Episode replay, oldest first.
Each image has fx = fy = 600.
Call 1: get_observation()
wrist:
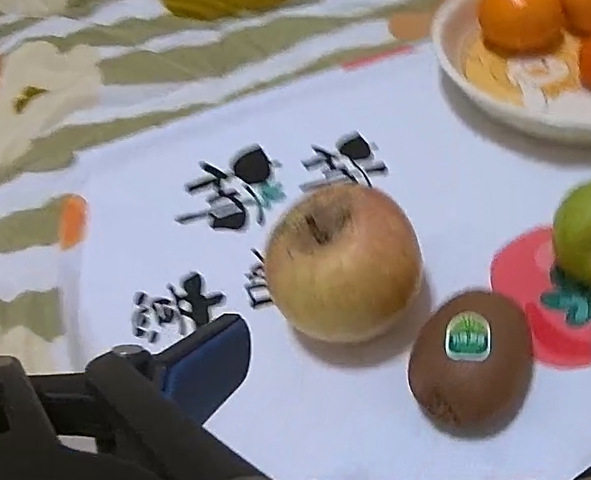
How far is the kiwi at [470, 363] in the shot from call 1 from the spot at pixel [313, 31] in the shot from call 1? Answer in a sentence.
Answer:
The vector from the kiwi at [470, 363] in the shot from call 1 to the spot at pixel [313, 31] in the shot from call 1 has a length of 26.3 inches.
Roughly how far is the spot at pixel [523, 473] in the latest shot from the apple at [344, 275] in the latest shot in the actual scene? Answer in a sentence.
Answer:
Taking depth into account, the spot at pixel [523, 473] in the latest shot and the apple at [344, 275] in the latest shot are 4.4 inches apart.
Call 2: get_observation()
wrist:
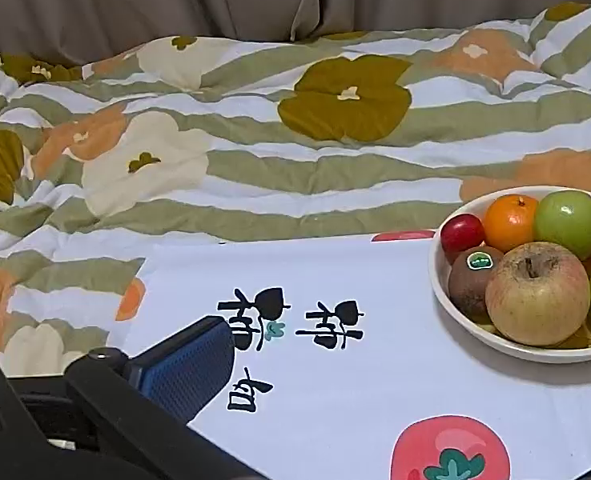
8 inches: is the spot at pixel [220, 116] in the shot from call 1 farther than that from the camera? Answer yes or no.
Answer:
yes
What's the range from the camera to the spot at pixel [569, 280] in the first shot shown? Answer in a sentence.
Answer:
Measured from the camera, the spot at pixel [569, 280] in the first shot shown is 10.8 inches away.
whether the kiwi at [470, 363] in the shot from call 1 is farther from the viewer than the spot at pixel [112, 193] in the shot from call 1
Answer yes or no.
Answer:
no
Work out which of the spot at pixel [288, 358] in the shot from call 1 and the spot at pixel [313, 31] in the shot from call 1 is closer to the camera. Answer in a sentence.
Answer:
Between the spot at pixel [288, 358] in the shot from call 1 and the spot at pixel [313, 31] in the shot from call 1, the one that comes first in depth is the spot at pixel [288, 358] in the shot from call 1.
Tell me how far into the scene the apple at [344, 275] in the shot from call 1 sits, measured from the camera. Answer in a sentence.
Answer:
The distance from the camera to the apple at [344, 275] in the shot from call 1 is 9.5 inches.
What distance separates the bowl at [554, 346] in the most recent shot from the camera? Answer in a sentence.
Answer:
The depth at the bowl at [554, 346] in the most recent shot is 15.5 inches.
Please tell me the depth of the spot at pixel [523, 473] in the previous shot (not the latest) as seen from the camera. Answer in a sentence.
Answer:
The spot at pixel [523, 473] in the previous shot (not the latest) appears at a camera distance of 8.8 inches.
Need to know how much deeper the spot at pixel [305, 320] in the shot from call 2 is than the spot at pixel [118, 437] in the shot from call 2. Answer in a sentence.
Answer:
Along the optical axis, the spot at pixel [305, 320] in the shot from call 2 lies beyond the spot at pixel [118, 437] in the shot from call 2 by 15.5 inches.
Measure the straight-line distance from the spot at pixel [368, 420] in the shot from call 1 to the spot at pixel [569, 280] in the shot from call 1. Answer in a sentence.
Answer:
A straight line from the spot at pixel [368, 420] in the shot from call 1 to the spot at pixel [569, 280] in the shot from call 1 would be 4.7 inches long.
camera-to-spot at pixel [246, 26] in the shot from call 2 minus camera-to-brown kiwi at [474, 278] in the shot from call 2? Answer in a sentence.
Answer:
How much farther the spot at pixel [246, 26] in the shot from call 2 is than the brown kiwi at [474, 278] in the shot from call 2 from the camera: 38.0 inches.
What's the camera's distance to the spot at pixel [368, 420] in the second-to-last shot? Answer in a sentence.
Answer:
The spot at pixel [368, 420] in the second-to-last shot lies at roughly 10.1 inches from the camera.
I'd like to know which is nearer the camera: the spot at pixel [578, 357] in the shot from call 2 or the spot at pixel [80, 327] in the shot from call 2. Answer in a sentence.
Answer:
Of the spot at pixel [578, 357] in the shot from call 2 and the spot at pixel [80, 327] in the shot from call 2, the lower depth value goes to the spot at pixel [578, 357] in the shot from call 2.
